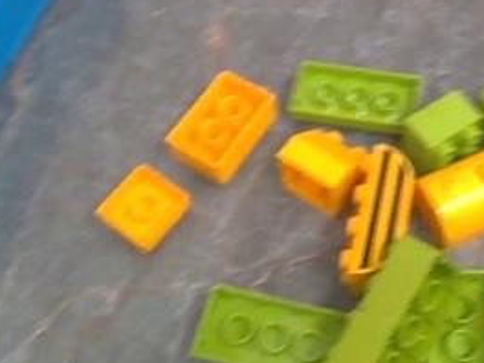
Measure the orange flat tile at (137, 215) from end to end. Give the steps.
Real size ≈ 3.4 cm
Edges: (120, 235), (168, 179)
Size in pixels = sqrt((168 - 120)^2 + (235 - 179)^2) = 74 px
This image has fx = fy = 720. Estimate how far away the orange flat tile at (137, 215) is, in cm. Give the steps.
Depth = focal length * real size / size in pixels = 720 * 3.4 / 74 = 33.1 cm
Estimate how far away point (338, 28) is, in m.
0.415
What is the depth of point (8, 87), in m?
0.405
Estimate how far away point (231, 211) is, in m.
0.353
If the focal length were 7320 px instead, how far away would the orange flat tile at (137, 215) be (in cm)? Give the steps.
Depth = focal length * real size / size in pixels = 7320 * 3.4 / 74 = 336.3 cm
